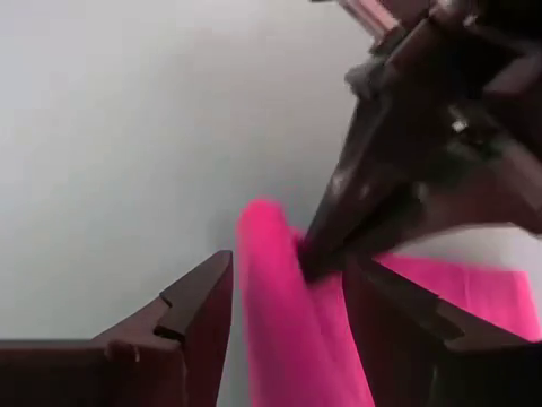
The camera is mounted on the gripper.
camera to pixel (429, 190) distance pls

Roughly 0.139 metres

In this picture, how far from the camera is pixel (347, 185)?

Roughly 0.146 metres

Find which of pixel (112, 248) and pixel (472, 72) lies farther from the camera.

Pixel (112, 248)

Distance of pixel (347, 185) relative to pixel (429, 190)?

Roughly 0.030 metres

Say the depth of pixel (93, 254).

Roughly 0.161 metres

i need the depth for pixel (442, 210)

Roughly 0.140 metres

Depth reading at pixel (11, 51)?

Roughly 0.186 metres

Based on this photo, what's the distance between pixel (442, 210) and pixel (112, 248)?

Roughly 0.141 metres

